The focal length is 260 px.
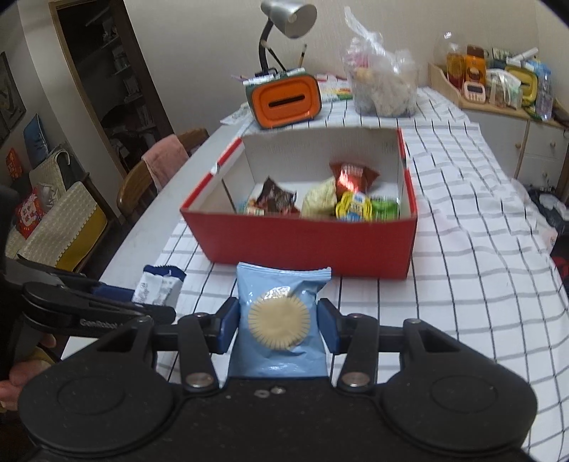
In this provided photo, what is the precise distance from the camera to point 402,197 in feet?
1.079

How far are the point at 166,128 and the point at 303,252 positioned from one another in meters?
2.907

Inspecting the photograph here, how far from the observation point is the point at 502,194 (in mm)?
336

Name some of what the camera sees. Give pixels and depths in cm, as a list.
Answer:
- light blue biscuit packet [280, 320]: 12.5 cm
- red box [302, 245]: 29.3 cm
- desk lamp [284, 21]: 56.8 cm

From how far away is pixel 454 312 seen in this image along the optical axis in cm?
24.9

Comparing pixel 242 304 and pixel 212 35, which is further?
pixel 212 35

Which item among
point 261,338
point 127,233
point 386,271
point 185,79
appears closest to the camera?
point 261,338

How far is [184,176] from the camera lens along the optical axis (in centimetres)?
63.3

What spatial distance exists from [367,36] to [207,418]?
2.393 ft

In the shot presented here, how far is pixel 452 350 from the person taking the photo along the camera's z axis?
0.215 feet

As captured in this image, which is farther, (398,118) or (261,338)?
(398,118)

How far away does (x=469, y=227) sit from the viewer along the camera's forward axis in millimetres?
321

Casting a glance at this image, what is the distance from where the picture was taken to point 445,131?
1.719 ft

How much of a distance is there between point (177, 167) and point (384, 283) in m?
0.762

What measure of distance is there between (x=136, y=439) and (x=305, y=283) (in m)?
0.116

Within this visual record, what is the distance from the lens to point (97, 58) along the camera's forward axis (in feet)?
6.989

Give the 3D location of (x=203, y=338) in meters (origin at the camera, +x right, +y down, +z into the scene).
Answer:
(-0.024, 0.031, 0.079)

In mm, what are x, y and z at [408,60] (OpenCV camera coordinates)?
(347, -486, 522)
